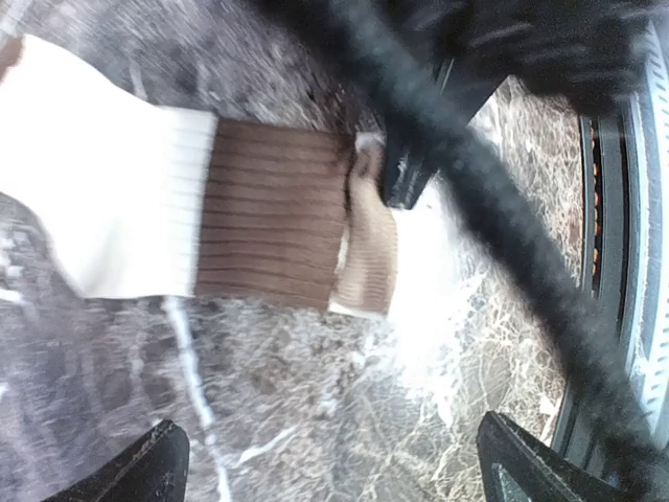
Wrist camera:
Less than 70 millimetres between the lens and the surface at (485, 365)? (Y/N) N
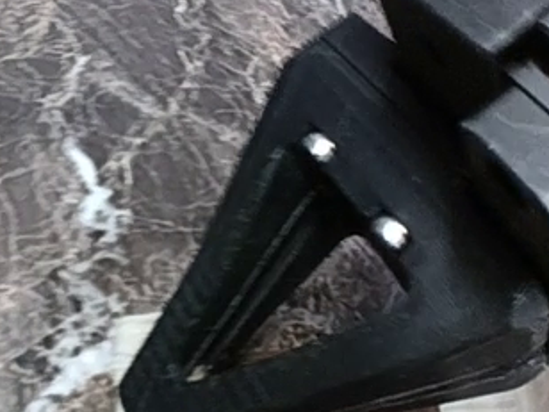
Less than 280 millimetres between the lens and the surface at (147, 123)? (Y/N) Y
